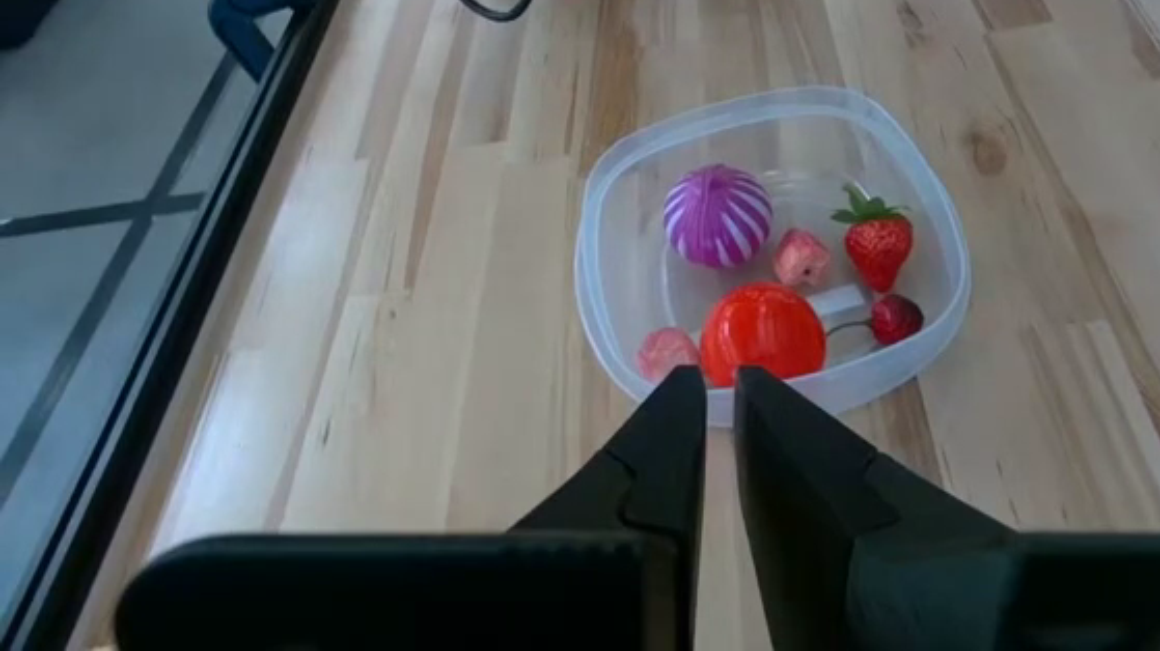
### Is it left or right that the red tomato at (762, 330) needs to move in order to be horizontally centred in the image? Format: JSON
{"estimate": "left"}

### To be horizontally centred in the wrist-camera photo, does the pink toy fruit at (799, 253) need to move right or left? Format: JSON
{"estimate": "left"}

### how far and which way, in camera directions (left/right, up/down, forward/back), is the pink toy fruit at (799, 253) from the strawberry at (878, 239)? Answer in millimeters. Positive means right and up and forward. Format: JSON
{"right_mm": -36, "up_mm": -7, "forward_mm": 10}

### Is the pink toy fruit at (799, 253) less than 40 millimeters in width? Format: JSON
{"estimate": true}

